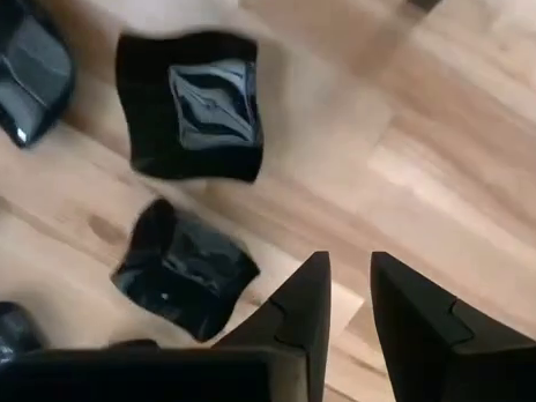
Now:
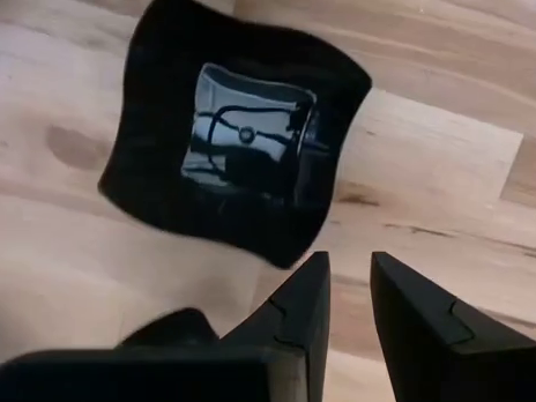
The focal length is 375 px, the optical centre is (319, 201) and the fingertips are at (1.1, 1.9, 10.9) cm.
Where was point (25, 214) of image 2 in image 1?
[73, 256]
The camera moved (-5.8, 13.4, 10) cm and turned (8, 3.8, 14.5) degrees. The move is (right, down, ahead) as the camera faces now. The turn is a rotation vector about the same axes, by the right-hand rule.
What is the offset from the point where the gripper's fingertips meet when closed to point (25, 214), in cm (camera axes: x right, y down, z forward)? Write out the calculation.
Same point in image 1: (73, 256)
Lens distortion: small
Without the rotation = (73, 256) rotated by (-8, -3.8, -14.5) degrees = (55, 384)
Disparity in y = 384 - 214 = 170 px
Pixels from centre = 384 - 201 = 183 px
Depth = (focal length * move down - pixels from centre * move ahead) / disparity = (375 * 13.4 - 183 * 10) / 170 = (5025 - 1830) / 170 = 3195 / 170 = 18.8 cm
Right of the camera ≈ -14.9 cm
Down from the camera ≈ 0.7 cm
From the fingertips = (right, down, depth) - fingertips = (-14.9, 0.7, 18.8) - (1.1, 1.9, 10.9) = (-16.0, -1.2, 7.9) cm
Between the fingers? no
